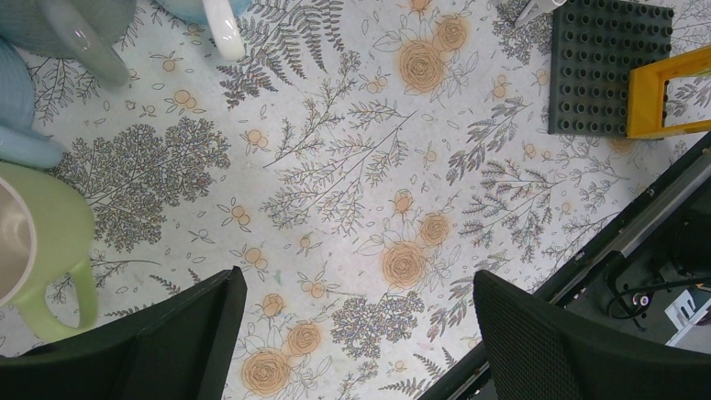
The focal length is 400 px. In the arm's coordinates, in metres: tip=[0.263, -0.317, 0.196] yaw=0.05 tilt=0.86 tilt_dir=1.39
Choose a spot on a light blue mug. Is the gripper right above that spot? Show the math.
Light blue mug: pixel (5, 138)
Spot straight below the gripper: (304, 238)
Gap right in the image ≈ -0.171 m
Gap up in the image ≈ 0.064 m
Image right, in the arm's axes = (cos(yaw), sin(yaw)) = (cos(0.05), sin(0.05)) = (0.999, 0.050)
Image up, in the arm's axes = (-sin(yaw), cos(yaw)) = (-0.050, 0.999)
Move = gap right × image right + gap up × image up = -0.171 × (0.999, 0.050) + 0.064 × (-0.050, 0.999) = (-0.174, 0.055) m
Target = tip + move = (0.263, -0.317) + (-0.174, 0.055) = (0.089, -0.262) m
Distance to move = √((-0.174)² + 0.055²) = 0.182 m
Lined up (within 0.02 m)? 0.182 ≥ 0.02, so no
